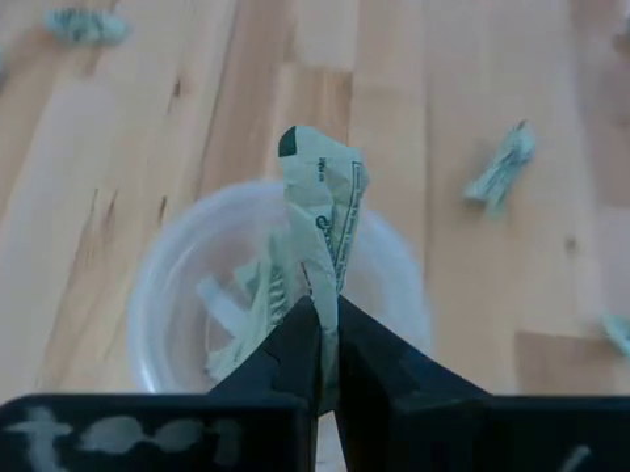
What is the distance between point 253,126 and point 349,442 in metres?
0.20

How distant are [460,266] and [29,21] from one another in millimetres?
299

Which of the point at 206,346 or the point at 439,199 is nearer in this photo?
the point at 206,346

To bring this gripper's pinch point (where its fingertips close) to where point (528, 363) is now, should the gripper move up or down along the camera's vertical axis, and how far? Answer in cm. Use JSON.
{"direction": "down", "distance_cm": 4.0}

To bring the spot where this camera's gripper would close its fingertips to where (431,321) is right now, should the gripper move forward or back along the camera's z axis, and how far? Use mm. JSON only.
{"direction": "forward", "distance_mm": 99}

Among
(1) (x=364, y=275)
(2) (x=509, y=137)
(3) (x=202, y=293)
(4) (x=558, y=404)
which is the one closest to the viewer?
(4) (x=558, y=404)

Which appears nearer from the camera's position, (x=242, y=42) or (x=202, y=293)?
(x=202, y=293)

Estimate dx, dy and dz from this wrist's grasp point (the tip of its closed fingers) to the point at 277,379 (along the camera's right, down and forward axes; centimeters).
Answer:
(-0.8, 0.1, -4.7)

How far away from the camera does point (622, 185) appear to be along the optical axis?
0.25 m

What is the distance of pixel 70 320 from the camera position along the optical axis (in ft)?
0.63

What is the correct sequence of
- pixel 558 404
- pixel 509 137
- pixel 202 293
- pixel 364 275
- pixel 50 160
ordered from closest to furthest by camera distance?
pixel 558 404 < pixel 364 275 < pixel 202 293 < pixel 50 160 < pixel 509 137

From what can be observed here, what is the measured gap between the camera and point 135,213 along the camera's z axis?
0.22m

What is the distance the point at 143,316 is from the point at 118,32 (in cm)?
19.9

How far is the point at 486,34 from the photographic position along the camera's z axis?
0.28 meters

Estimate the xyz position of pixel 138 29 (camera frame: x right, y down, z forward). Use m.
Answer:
(-0.112, -0.131, 0.261)

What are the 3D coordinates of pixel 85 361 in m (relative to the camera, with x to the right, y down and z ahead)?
(-0.106, 0.058, 0.187)

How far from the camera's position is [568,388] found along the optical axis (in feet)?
0.67

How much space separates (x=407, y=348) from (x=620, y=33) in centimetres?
32.3

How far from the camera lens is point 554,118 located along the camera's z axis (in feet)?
0.86

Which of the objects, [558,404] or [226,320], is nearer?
[558,404]

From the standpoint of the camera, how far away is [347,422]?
0.08m

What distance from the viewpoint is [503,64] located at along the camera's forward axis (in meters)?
0.27

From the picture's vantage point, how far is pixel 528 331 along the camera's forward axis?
0.21 m

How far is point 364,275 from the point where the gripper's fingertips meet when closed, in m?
0.07

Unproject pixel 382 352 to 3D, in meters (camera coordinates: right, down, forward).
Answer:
(0.011, 0.020, 0.074)

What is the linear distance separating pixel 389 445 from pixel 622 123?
0.28m

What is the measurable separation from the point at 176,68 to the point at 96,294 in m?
0.14
